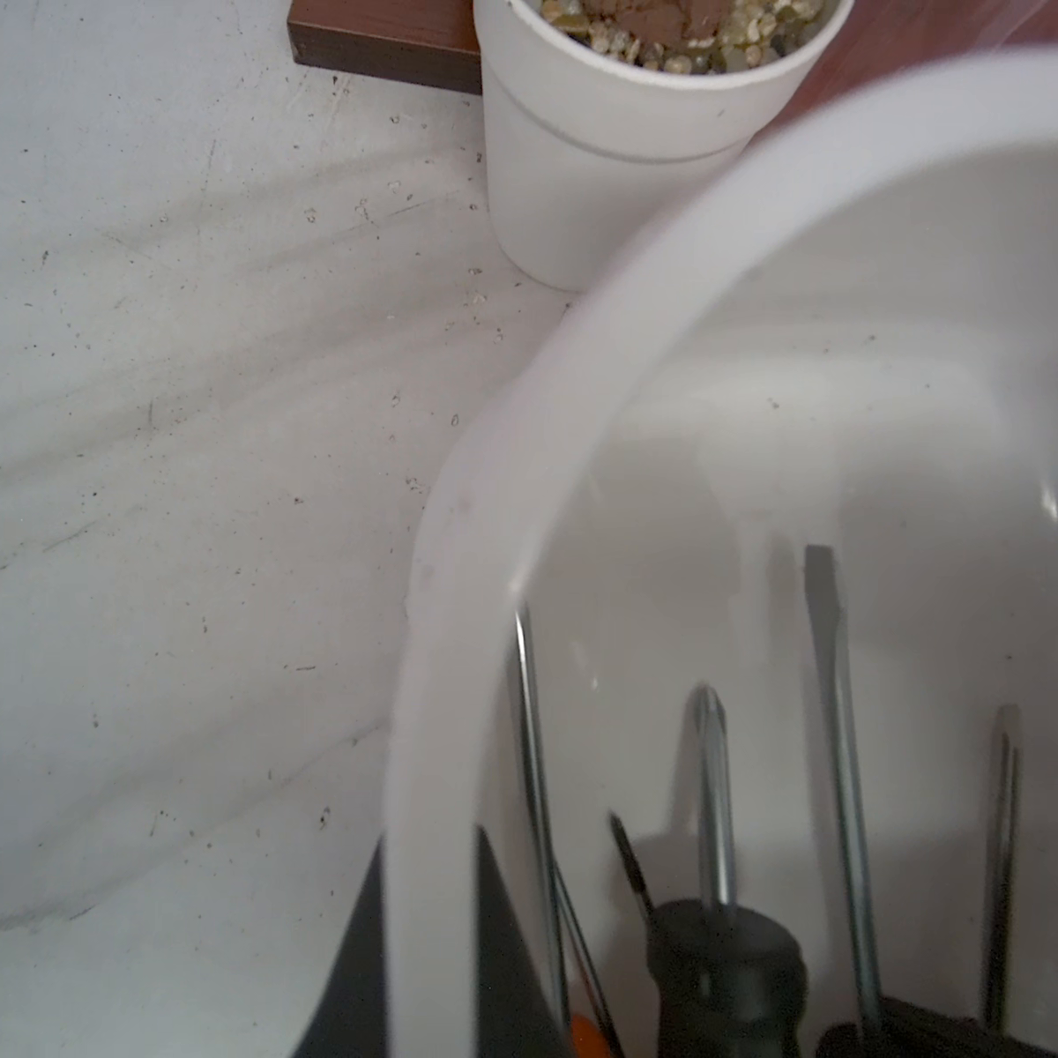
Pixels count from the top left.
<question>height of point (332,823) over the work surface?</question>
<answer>0.0 cm.</answer>
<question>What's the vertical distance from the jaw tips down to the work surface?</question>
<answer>8.3 cm.</answer>
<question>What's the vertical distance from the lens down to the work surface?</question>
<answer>18.9 cm.</answer>
